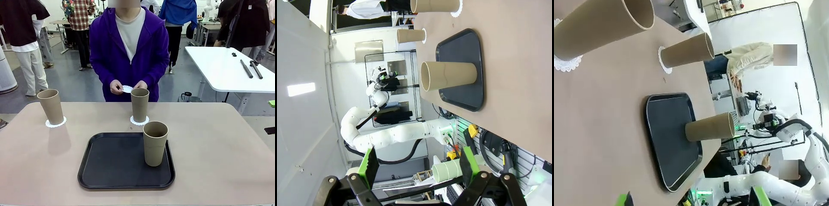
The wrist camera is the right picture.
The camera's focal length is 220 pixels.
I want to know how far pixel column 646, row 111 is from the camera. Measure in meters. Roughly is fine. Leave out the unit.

0.50

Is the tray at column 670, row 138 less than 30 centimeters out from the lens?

No

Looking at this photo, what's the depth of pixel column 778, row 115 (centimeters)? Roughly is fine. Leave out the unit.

104

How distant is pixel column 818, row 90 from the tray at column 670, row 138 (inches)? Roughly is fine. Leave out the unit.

145

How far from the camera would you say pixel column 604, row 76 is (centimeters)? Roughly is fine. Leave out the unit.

41

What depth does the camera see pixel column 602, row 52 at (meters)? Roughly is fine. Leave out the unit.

0.41

